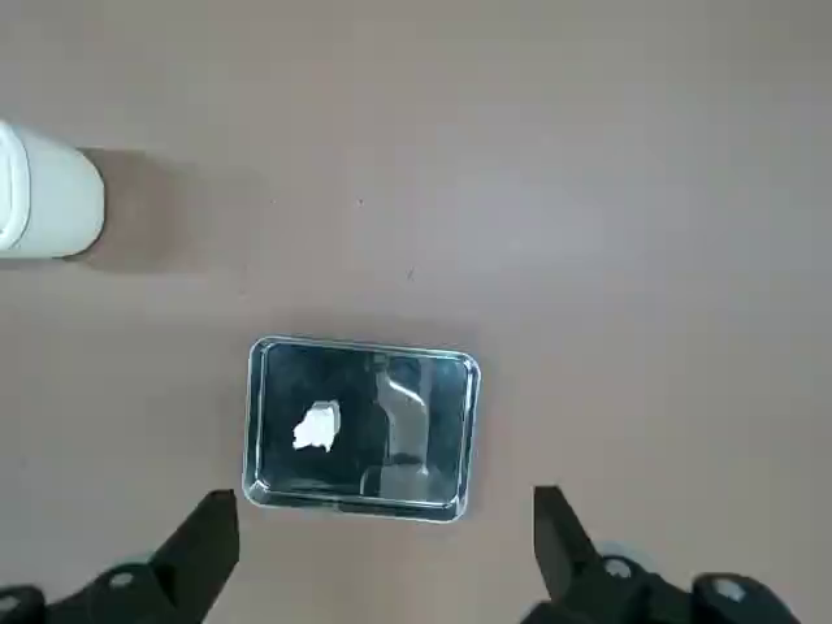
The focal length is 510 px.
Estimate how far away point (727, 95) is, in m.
0.559
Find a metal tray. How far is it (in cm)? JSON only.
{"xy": [397, 460], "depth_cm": 59.1}
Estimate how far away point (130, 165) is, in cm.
57.9
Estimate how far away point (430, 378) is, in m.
0.581
